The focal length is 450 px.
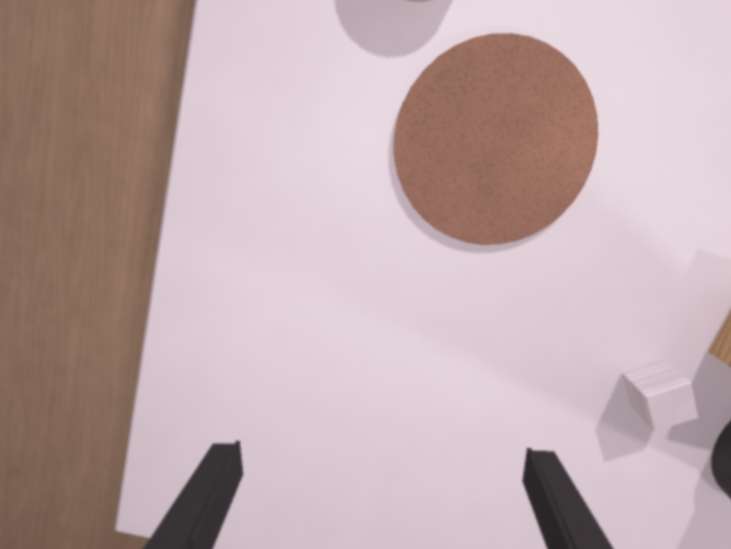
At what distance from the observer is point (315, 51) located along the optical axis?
21.5 centimetres

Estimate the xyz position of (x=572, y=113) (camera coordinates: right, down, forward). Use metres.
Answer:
(0.103, -0.080, 0.217)

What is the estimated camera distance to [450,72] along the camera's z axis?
0.213m

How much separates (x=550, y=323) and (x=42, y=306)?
1.224m

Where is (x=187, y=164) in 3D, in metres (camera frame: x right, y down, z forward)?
(-0.092, -0.057, 0.235)

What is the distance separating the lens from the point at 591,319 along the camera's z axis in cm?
25.6

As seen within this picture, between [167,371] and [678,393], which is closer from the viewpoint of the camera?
[678,393]

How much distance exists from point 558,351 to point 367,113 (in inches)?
6.90

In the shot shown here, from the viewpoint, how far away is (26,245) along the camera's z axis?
105.6cm

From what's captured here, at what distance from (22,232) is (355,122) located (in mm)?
1128

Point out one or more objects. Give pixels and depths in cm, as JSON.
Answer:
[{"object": "coaster", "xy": [496, 138], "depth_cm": 22.2}]

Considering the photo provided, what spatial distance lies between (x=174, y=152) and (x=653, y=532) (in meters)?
0.390

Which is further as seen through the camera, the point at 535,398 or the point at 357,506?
the point at 357,506

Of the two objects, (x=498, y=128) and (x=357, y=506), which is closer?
(x=498, y=128)

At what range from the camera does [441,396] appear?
0.275 m

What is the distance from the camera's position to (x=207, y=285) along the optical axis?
0.256 metres

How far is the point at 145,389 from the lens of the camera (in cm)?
27.9

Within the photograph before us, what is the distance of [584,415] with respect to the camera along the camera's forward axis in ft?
0.907
